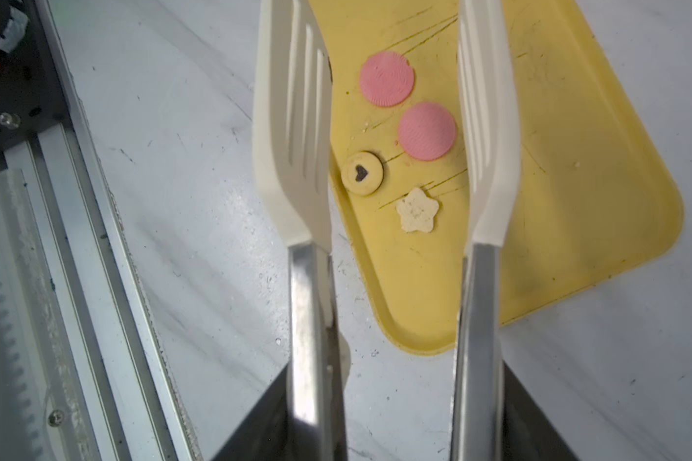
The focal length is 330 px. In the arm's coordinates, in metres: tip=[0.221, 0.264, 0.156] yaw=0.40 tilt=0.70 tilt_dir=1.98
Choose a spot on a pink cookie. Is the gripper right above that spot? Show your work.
Pink cookie: at (426, 126)
Going straight down, the gripper lands at: (398, 314)
Gap right in the image ≈ 0.020 m
Gap up in the image ≈ 0.126 m
Image right, in the arm's axes = (cos(yaw), sin(yaw)) = (cos(0.40), sin(0.40)) = (0.921, 0.389)
Image up, in the arm's axes = (-sin(yaw), cos(yaw)) = (-0.389, 0.921)
Move = gap right * image right + gap up * image up = 0.020 * (0.921, 0.389) + 0.126 * (-0.389, 0.921) = (-0.031, 0.124) m
New position = tip + move = (0.221, 0.264) + (-0.031, 0.124) = (0.190, 0.388) m
Length of the move = sqrt((-0.031)^2 + 0.124^2) = 0.128 m
Lined up (within 0.02 m)? 0.128 >= 0.02, so no
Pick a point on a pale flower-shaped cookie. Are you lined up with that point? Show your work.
Pale flower-shaped cookie: at (416, 208)
Going straight down, the gripper lands at: (398, 314)
Gap right in the image ≈ 0.012 m
Gap up in the image ≈ 0.069 m
Image right, in the arm's axes = (cos(yaw), sin(yaw)) = (cos(0.40), sin(0.40)) = (0.921, 0.389)
Image up, in the arm's axes = (-sin(yaw), cos(yaw)) = (-0.389, 0.921)
Move = gap right * image right + gap up * image up = 0.012 * (0.921, 0.389) + 0.069 * (-0.389, 0.921) = (-0.016, 0.068) m
New position = tip + move = (0.221, 0.264) + (-0.016, 0.068) = (0.205, 0.332) m
Length of the move = sqrt((-0.016)^2 + 0.068^2) = 0.070 m
Lined up (within 0.02 m)? 0.070 >= 0.02, so no
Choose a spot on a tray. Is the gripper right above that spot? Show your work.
Tray: at (599, 206)
Going straight down, the gripper lands at: (398, 314)
Gap right in the image ≈ 0.143 m
Gap up in the image ≈ 0.071 m
Image right, in the arm's axes = (cos(yaw), sin(yaw)) = (cos(0.40), sin(0.40)) = (0.921, 0.389)
Image up, in the arm's axes = (-sin(yaw), cos(yaw)) = (-0.389, 0.921)
Move = gap right * image right + gap up * image up = 0.143 * (0.921, 0.389) + 0.071 * (-0.389, 0.921) = (0.104, 0.121) m
New position = tip + move = (0.221, 0.264) + (0.104, 0.121) = (0.325, 0.385) m
Length of the move = sqrt(0.104^2 + 0.121^2) = 0.160 m
Lined up (within 0.02 m)? 0.160 >= 0.02, so no
